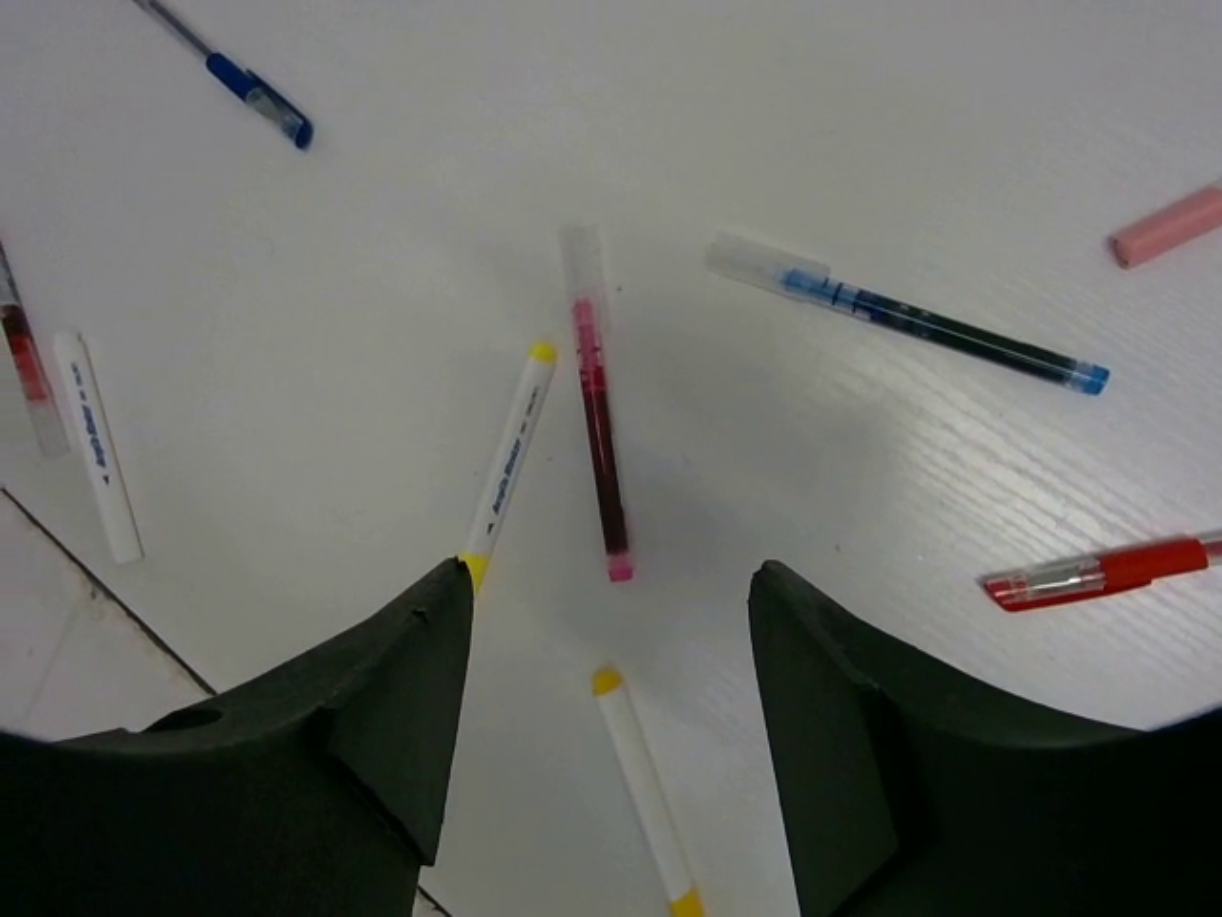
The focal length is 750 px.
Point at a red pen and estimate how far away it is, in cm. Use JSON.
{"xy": [579, 239], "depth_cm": 30.1}
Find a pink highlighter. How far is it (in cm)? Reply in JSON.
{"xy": [1190, 218], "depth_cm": 23.6}
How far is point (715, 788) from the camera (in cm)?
29.6
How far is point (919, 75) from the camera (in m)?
0.261
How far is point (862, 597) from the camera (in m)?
0.276
